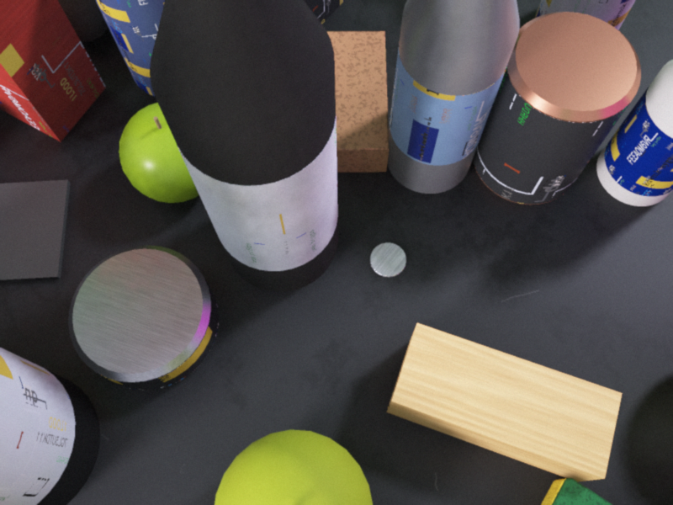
Find the distance between the coin at 388,259 and the camera. Use inches. Answer: 17.0
From the can at 555,105, how far is the coin at 388,259? Use inches. Answer: 5.7
I need to know which of the block at 506,404 and the point at 341,82 is farther from the camera. Answer: point at 341,82
Where along the depth axis is the can at 555,105, counting from the camera? Use inches. Answer: 13.7
The point at 581,295 and the point at 332,202: which of them is farther from the lens? Answer: point at 581,295
Please report the distance between the lens and the point at 566,59. Use inches. Answer: 14.1
How far back from the lens is the point at 117,474? Use inches. Answer: 15.2
What is the distance between the camera and the point at 276,411? Use inches. Answer: 15.7
